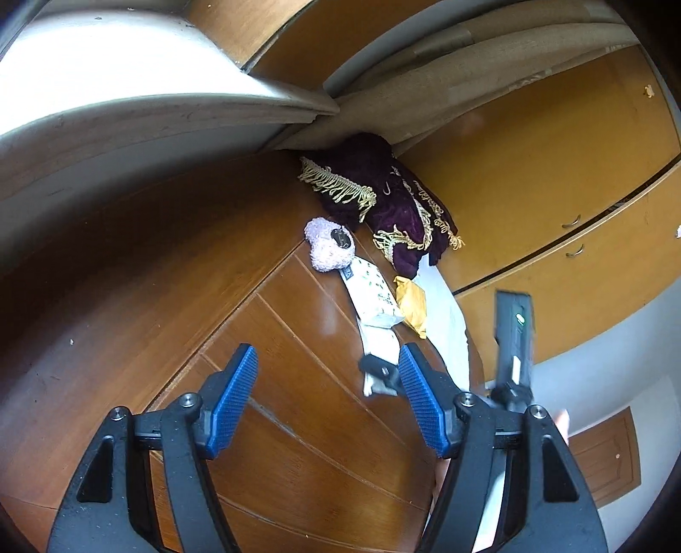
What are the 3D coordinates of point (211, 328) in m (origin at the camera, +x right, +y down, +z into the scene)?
(-0.071, 0.030, 0.147)

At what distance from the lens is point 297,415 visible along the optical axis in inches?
6.49

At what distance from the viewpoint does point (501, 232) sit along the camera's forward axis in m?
0.54

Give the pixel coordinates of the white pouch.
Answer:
(377, 340)

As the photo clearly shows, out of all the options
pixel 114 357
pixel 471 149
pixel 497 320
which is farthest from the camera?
pixel 471 149

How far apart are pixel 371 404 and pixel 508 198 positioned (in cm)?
56.8

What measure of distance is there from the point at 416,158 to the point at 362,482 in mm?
604

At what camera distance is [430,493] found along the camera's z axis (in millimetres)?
239

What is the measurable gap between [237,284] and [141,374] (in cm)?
9.2

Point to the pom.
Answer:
(328,249)

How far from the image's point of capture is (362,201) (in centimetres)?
30.7

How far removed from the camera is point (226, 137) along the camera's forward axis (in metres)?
0.20

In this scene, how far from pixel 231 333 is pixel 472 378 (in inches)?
24.07

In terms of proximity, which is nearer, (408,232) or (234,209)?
(234,209)

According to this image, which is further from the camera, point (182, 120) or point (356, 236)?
point (356, 236)

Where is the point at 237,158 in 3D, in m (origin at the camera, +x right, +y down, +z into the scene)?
(-0.090, -0.120, 0.233)

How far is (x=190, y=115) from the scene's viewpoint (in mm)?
96

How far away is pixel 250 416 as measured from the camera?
0.458ft

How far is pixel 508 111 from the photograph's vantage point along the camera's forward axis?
0.39 meters

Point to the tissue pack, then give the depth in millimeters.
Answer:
(370, 294), 251 millimeters

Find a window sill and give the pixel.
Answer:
(128, 106)
